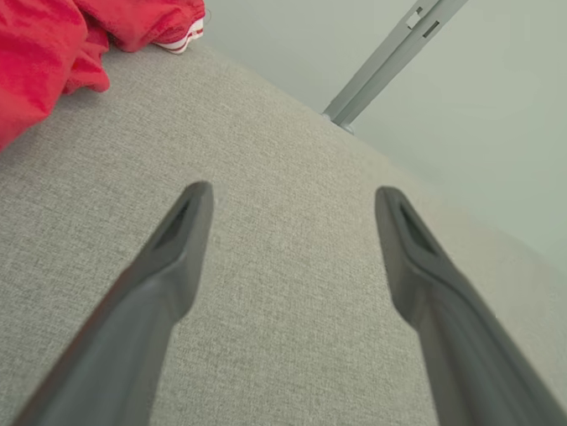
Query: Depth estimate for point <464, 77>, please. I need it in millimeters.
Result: 725 millimeters
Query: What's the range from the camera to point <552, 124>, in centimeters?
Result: 78.7 centimeters
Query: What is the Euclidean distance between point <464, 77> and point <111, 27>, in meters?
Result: 0.657 meters
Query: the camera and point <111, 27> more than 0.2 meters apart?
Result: Yes
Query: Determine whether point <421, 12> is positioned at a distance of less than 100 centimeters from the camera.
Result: Yes
